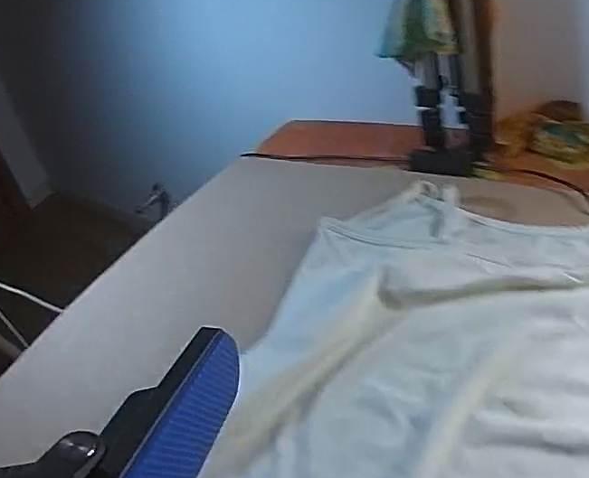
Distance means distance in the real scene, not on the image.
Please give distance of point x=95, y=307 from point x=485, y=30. The Euclidean distance from point x=95, y=307 to point x=485, y=30 measures 0.458m.
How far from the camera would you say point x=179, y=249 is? From the viewpoint of this photo, point x=179, y=249 is 0.568m away.
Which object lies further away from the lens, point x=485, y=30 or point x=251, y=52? Of point x=485, y=30 and point x=251, y=52, the camera is farther from point x=251, y=52.
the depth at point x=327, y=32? Judging by eye, point x=327, y=32 is 0.637m from the camera.
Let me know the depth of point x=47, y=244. Relative to the camera, point x=47, y=244 sits at a depth of 1.412m.
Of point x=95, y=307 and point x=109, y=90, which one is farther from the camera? As for point x=109, y=90 and point x=95, y=307, the farther away is point x=109, y=90.
